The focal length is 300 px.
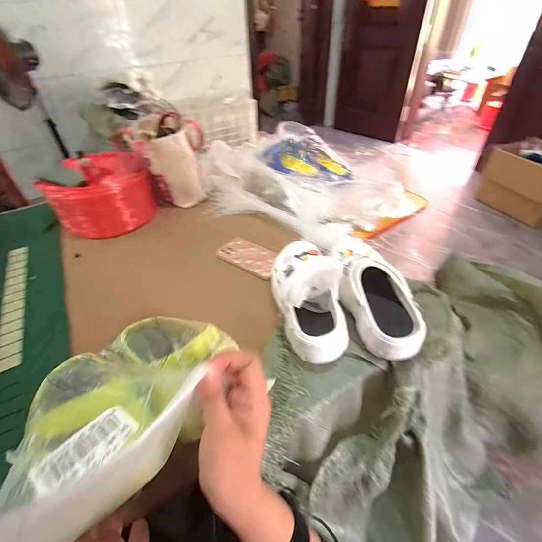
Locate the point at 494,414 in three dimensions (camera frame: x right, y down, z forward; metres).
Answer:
(0.542, 0.348, 0.731)

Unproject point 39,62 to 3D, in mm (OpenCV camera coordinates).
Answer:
(-1348, -1214, 1753)

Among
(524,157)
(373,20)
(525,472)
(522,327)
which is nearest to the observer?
(522,327)

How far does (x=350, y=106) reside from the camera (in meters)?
2.566

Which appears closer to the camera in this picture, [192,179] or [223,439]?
[223,439]

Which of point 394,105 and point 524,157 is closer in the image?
point 524,157

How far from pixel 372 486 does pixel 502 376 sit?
1.585ft

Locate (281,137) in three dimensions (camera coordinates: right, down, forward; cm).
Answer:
(3.1, -40.6, 92.0)

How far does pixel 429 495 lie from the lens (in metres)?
0.501

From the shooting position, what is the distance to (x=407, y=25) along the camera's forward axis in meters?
2.083

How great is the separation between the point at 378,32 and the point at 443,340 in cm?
256.9

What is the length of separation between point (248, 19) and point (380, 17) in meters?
0.950

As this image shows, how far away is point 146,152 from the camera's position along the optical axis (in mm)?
772

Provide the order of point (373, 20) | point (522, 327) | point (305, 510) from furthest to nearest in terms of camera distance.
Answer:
point (373, 20), point (522, 327), point (305, 510)

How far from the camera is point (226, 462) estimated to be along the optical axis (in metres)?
0.218

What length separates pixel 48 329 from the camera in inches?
22.79

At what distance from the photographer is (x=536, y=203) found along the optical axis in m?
1.634

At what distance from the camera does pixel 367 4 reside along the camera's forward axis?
211.5cm

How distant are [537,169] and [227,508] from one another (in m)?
2.130

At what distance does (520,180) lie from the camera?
1.696 meters

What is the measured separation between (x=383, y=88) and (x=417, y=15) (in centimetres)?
45.8

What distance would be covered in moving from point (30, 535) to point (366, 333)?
0.441 meters

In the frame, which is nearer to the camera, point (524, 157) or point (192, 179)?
point (192, 179)
